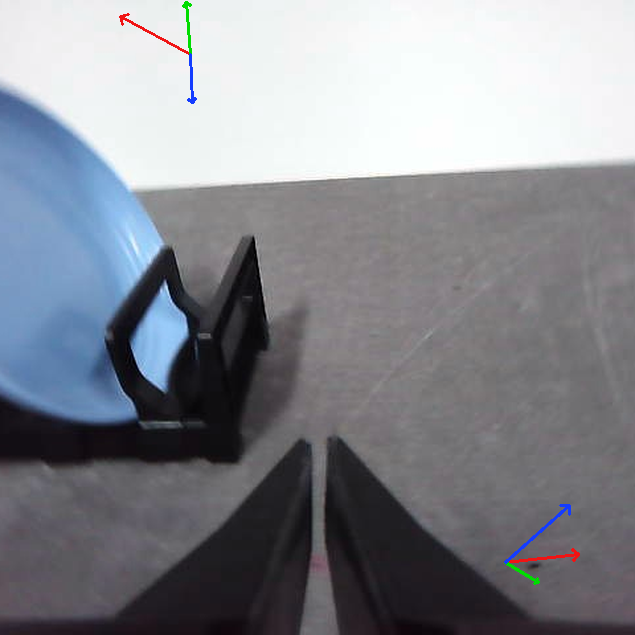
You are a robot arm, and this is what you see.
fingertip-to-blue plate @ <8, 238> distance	10.6 inches
